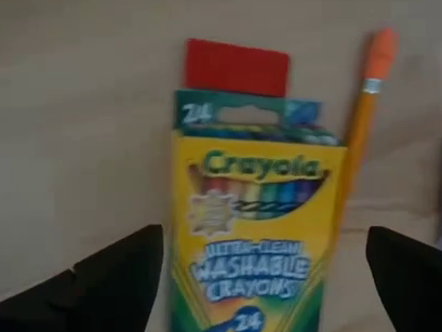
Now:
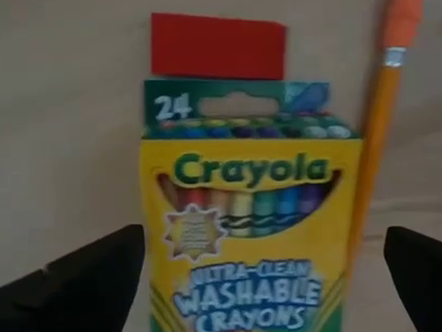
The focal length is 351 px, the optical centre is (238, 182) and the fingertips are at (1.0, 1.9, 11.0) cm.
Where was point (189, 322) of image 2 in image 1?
[202, 288]
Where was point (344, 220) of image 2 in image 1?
[329, 210]
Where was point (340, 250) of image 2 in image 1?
[325, 234]
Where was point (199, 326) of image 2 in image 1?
[209, 291]
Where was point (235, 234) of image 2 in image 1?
[244, 216]
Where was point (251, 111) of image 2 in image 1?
[258, 121]
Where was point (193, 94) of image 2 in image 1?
[214, 104]
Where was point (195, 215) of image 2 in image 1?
[214, 199]
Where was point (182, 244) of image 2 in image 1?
[201, 222]
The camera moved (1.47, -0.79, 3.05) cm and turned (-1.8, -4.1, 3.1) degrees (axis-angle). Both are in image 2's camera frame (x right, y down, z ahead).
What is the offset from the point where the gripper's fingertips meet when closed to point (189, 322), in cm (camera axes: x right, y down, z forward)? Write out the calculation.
Same point in image 1: (202, 288)
Lens distortion: small
With the camera's turn undone = (202, 288) rotated by (1.8, 4.1, -3.1) degrees = (233, 277)
Disparity in y = 277 − 322 = -45 px
Pixels from centre = 277 − 182 = 95 px
Depth = (focal length × move down − pixels from centre × move ahead) ÷ disparity = (351 × (-0.79) − 95 × 3.05) ÷ (-45) = (-277.29 − 289.75) ÷ (-45) = -567.04 ÷ (-45) = 12.6 cm
Right of the camera = (x − centre x) × depth ÷ focal length = (189 − 238) × 12.6 ÷ 351 = -1.8 cm
Down from the camera = (y − centre y) × depth ÷ focal length = (322 − 182) × 12.6 ÷ 351 = 5.0 cm
Offset = (right, down, depth) − fingertips = (-1.8, 5.0, 12.6) − (1.0, 1.9, 11.0) = (-2.8, 3.1, 1.6) cm
Between the fingers? no
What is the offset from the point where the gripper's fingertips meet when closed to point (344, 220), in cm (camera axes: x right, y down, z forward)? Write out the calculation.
Same point in image 1: (329, 210)
Lens distortion: small
With the camera's turn undone = (329, 210) rotated by (1.8, 4.1, -3.1) degrees = (357, 194)
Disparity in y = 194 − 220 = -26 px
Pixels from centre = 194 − 182 = 12 px
Depth = (focal length × move down − pixels from centre × move ahead) ÷ disparity = (351 × (-0.79) − 12 × 3.05) ÷ (-26) = (-277.29 − 36.6) ÷ (-26) = -313.89 ÷ (-26) = 12.1 cm
Right of the camera = (x − centre x) × depth ÷ focal length = (344 − 238) × 12.1 ÷ 351 = 3.7 cm
Down from the camera = (y − centre y) × depth ÷ focal length = (220 − 182) × 12.1 ÷ 351 = 1.3 cm
Offset = (right, down, depth) − fingertips = (3.7, 1.3, 12.1) − (1.0, 1.9, 11.0) = (2.7, -0.6, 1.1) cm
Between the fingers? maybe
